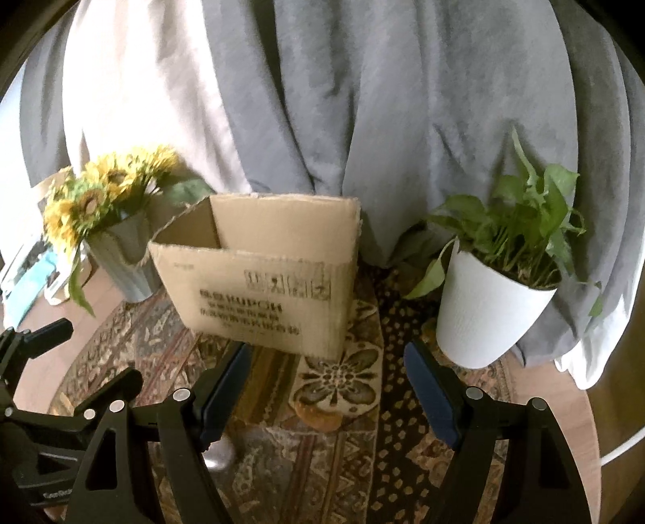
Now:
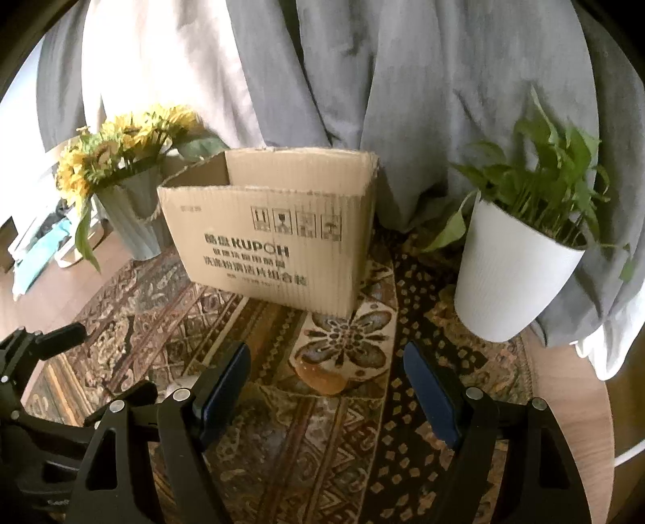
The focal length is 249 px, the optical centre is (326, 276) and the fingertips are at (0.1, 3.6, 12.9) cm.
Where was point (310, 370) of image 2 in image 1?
[308, 410]
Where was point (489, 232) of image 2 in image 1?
[467, 277]
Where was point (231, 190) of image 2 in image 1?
[224, 253]
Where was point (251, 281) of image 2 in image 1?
[246, 330]
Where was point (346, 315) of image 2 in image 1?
[337, 357]
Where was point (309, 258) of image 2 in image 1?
[301, 313]
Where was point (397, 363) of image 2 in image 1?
[386, 397]
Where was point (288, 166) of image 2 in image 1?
[273, 213]
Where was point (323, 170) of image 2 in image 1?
[308, 216]
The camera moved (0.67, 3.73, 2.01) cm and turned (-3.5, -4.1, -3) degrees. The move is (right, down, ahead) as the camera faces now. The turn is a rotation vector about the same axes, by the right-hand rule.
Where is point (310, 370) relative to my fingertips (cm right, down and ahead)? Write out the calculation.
Match in image 1: (308, 410)
Lens distortion: too large to triangulate
Depth by eye ≈ 22.7 cm
Right of the camera ≈ -1.5 cm
Down from the camera ≈ 9.0 cm
Offset = (right, down, depth) - fingertips = (-1.5, 9.0, 22.7) - (0.1, 3.6, 12.9) = (-1.6, 5.4, 9.8) cm
Is that point where the fingertips would close? no
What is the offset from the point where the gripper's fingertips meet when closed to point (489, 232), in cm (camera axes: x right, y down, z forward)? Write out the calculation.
Match in image 1: (467, 277)
Lens distortion: too large to triangulate
Depth by eye ≈ 18.5 cm
Right of the camera ≈ 14.6 cm
Down from the camera ≈ -3.9 cm
Offset = (right, down, depth) - fingertips = (14.6, -3.9, 18.5) - (0.1, 3.6, 12.9) = (14.5, -7.5, 5.6) cm
Is that point where the fingertips would close? no
